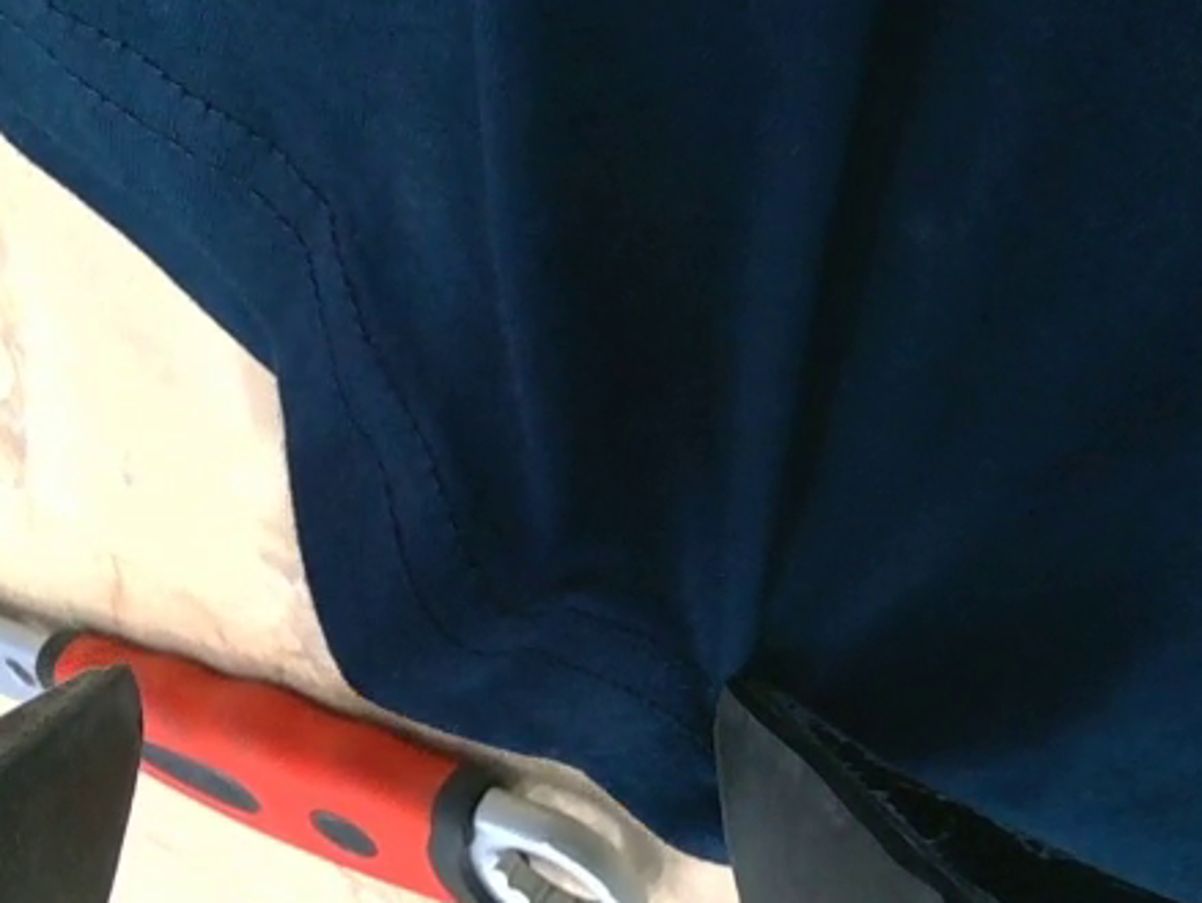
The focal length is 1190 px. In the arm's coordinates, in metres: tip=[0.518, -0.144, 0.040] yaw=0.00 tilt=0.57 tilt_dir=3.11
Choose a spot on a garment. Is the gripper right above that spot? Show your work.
Garment: at (904, 253)
Where the gripper would land: (466, 648)
Error right in the image ~ 0.035 m
Error up in the image ~ 0.071 m
Image right, in the arm's axes = (cos(yaw), sin(yaw)) = (cos(0.00), sin(0.00)) = (1.000, 0.000)
Image up, in the arm's axes = (-sin(yaw), cos(yaw)) = (0.000, 1.000)
Move = error right * image right + error up * image up = 0.035 * (1.000, 0.000) + 0.071 * (0.000, 1.000) = (0.035, 0.071) m
Goal = tip + move = (0.518, -0.144) + (0.035, 0.071) = (0.553, -0.073) m
Distance to move = sqrt(0.035**2 + 0.071**2) = 0.079 m
Lined up (within 0.02 m)? 0.079 >= 0.02, so no
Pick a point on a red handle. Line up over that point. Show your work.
Red handle: at (322, 780)
Where the gripper would land: (466, 648)
Error right in the image ~ -0.028 m
Error up in the image ~ -0.056 m
Image right, in the arm's axes = (cos(yaw), sin(yaw)) = (cos(0.00), sin(0.00)) = (1.000, 0.000)
Image up, in the arm's axes = (-sin(yaw), cos(yaw)) = (0.000, 1.000)
Move = error right * image right + error up * image up = -0.028 * (1.000, 0.000) + (-0.056) * (0.000, 1.000) = (-0.028, -0.056) m
Goal = tip + move = (0.518, -0.144) + (-0.028, -0.056) = (0.490, -0.200) m
Distance to move = sqrt((-0.028)**2 + (-0.056)**2) = 0.063 m
Lined up before the move (within 0.02 m)? 0.063 >= 0.02, so no
